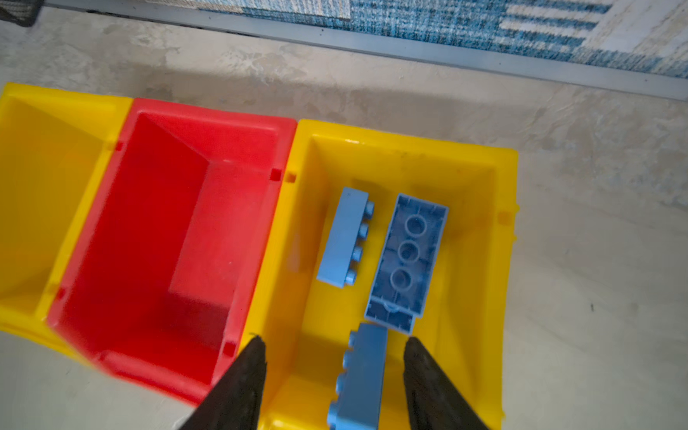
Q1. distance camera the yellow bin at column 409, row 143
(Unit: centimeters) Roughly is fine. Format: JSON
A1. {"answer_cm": 14}

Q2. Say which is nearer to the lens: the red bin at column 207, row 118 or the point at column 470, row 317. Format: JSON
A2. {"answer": "point at column 470, row 317"}

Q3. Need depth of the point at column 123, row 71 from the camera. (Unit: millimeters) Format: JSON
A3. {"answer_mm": 287}

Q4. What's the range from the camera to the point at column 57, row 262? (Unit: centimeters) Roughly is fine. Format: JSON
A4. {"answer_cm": 15}

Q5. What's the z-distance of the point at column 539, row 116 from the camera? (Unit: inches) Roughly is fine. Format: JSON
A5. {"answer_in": 9}

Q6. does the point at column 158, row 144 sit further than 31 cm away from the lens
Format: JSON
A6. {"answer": false}

